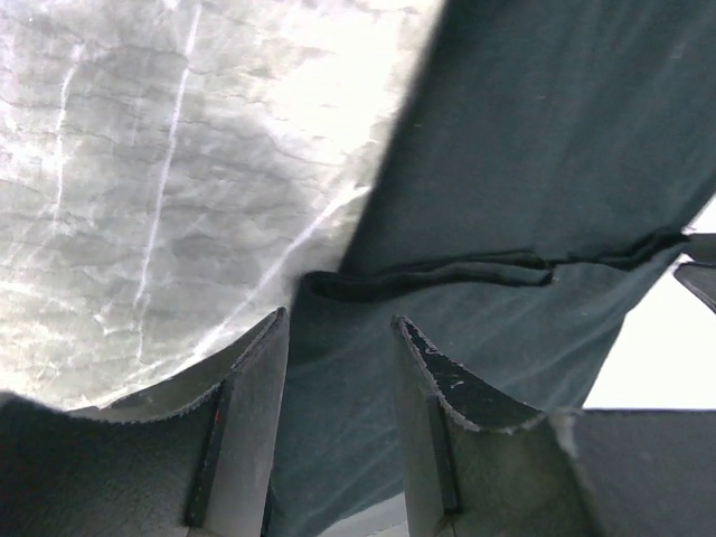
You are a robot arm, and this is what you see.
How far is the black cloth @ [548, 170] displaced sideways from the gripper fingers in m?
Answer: Right: 0.089 meters
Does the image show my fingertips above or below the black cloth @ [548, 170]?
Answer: Below
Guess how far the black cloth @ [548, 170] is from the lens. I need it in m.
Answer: 0.190 meters
